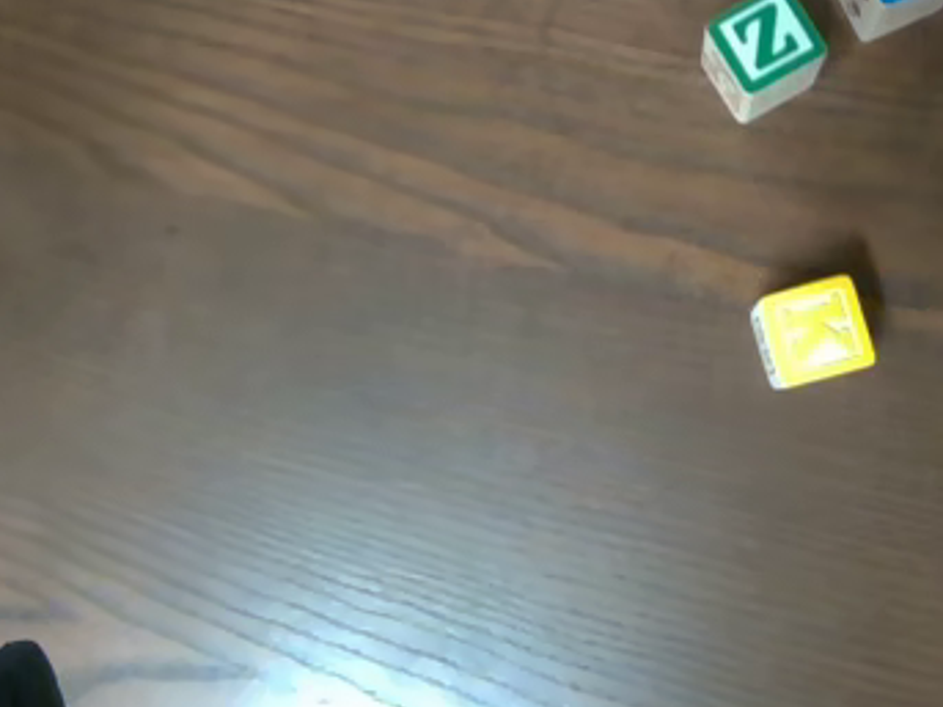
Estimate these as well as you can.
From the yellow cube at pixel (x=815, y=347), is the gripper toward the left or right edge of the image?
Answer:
left
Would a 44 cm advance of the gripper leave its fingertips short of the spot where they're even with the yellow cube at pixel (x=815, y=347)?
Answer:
no
